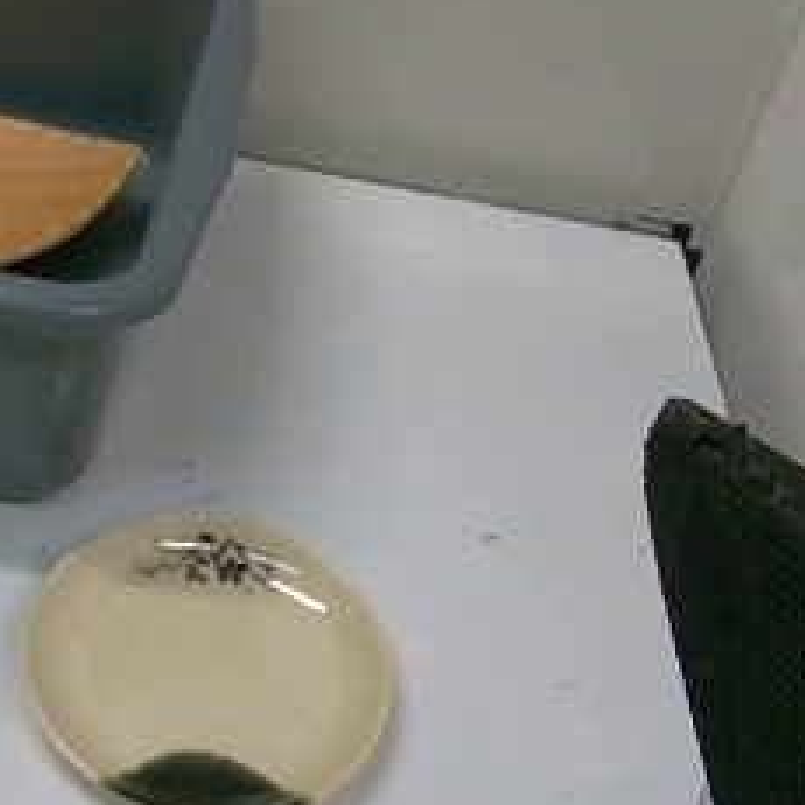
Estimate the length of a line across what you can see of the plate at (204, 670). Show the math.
Actual size ≈ 15.1 cm
Edges: (26, 670), (397, 670)
Size in the image = 397 - 26 = 371 px
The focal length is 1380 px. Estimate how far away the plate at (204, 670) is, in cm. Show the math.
Depth = focal length · actual size / size in the image = 1380 · 15.1 / 371 = 56.2 cm
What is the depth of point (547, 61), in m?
0.866
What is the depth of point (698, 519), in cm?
12.9
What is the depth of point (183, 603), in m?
0.586
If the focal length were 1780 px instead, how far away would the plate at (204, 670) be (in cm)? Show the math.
Depth = focal length · actual size / size in the image = 1780 · 15.1 / 371 = 72.4 cm
